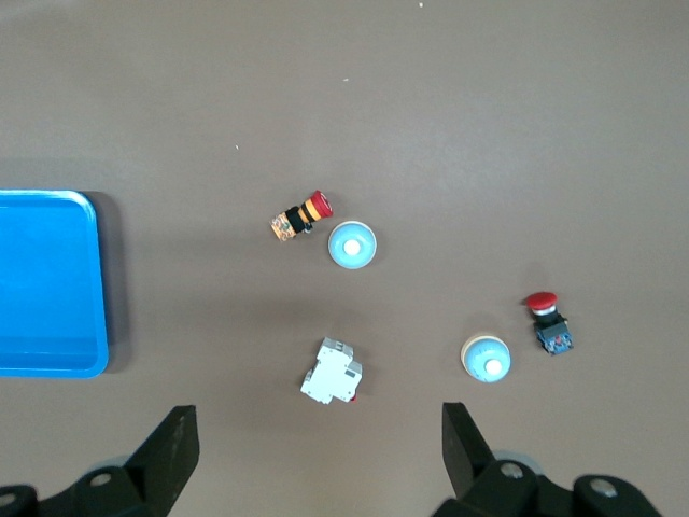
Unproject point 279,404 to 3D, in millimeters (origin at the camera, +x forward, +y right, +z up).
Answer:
(607, -99, -211)

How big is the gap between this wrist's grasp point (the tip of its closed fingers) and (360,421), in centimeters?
47.6

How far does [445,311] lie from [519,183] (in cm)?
19.5

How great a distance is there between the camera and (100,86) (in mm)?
546

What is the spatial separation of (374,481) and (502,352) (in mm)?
277

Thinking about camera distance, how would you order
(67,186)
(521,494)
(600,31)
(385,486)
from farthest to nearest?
(385,486) > (67,186) > (600,31) > (521,494)

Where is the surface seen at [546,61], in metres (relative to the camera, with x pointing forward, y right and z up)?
(0.511, 0.247, 0.245)

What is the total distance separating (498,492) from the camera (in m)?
0.096

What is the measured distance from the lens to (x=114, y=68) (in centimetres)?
54.1

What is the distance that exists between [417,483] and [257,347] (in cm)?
31.2

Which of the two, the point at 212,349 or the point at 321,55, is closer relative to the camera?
the point at 321,55

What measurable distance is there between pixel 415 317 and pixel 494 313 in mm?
108

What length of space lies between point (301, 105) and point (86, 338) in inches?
17.97

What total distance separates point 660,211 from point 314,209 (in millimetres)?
445

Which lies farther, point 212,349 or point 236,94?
point 212,349

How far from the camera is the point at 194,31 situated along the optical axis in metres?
0.528

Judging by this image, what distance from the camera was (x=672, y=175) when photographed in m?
0.524

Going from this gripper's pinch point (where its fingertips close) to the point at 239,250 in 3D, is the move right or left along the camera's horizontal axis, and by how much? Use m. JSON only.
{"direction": "left", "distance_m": 0.137}

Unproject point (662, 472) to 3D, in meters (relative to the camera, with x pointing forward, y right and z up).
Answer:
(0.591, 0.451, -0.303)

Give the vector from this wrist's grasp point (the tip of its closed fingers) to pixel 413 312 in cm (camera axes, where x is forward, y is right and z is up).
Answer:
(41.0, 10.3, -1.3)

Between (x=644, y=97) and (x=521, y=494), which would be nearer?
(x=521, y=494)

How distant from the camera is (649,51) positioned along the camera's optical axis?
0.502 metres

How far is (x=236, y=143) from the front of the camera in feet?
1.800

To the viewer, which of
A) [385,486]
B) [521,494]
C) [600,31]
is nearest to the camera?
[521,494]

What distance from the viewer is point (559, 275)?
1.817 feet

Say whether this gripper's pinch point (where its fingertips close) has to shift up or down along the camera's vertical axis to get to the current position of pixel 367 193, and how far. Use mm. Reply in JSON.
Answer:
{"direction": "up", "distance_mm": 148}

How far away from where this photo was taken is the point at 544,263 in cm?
55.2
